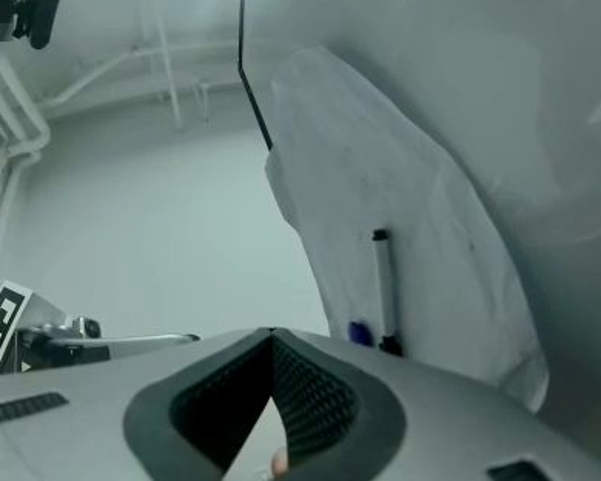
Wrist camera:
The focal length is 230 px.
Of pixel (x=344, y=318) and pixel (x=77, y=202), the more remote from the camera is pixel (x=77, y=202).
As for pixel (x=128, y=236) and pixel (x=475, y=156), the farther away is pixel (x=128, y=236).
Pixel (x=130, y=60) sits 4.7ft from the camera.
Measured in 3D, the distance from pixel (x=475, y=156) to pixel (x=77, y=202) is 7.1ft.
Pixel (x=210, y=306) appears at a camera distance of 4.3ft.
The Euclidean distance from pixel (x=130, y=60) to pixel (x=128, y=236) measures 5.5ft.
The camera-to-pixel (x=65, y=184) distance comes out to 4.4ft.
